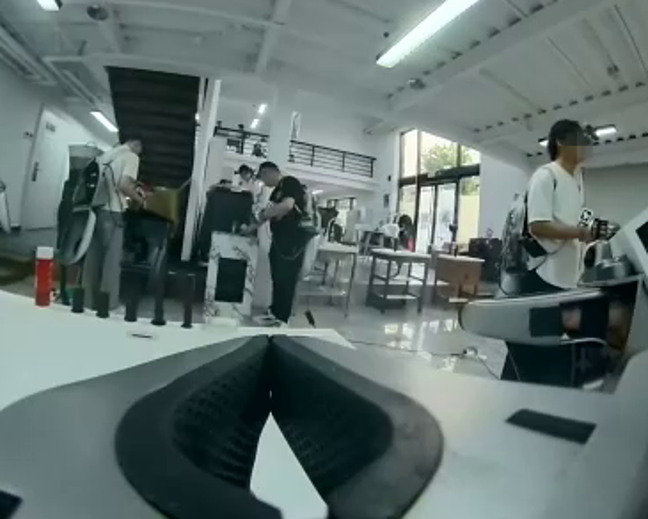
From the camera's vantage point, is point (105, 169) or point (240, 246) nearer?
point (105, 169)

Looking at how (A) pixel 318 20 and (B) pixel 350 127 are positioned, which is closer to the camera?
(A) pixel 318 20

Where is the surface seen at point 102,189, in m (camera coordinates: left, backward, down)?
(1.897, -1.763, -0.539)

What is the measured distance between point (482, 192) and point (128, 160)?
7959 millimetres

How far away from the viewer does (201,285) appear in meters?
3.151

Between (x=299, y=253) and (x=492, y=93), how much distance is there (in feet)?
12.469

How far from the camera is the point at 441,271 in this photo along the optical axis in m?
4.972

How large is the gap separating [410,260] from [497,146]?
3595mm

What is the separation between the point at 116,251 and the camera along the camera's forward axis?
2025 mm

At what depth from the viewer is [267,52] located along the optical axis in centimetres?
251.1

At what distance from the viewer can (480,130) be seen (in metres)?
4.852

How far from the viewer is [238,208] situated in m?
3.396

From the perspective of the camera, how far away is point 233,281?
280.4cm

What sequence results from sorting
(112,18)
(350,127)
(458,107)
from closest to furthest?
(112,18) < (458,107) < (350,127)

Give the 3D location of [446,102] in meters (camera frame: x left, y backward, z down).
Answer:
(-2.141, -3.895, -2.477)

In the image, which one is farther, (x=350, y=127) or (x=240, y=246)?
(x=350, y=127)

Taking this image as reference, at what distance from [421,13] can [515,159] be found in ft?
16.441

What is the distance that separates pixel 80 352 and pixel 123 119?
4602 millimetres

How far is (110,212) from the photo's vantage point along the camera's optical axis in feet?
6.101

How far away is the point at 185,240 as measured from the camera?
10.437 ft

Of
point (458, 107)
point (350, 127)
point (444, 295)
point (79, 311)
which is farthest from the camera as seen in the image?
point (350, 127)

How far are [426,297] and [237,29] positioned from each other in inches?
205.81

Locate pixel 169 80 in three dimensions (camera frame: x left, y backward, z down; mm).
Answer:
(2254, -2987, -2636)
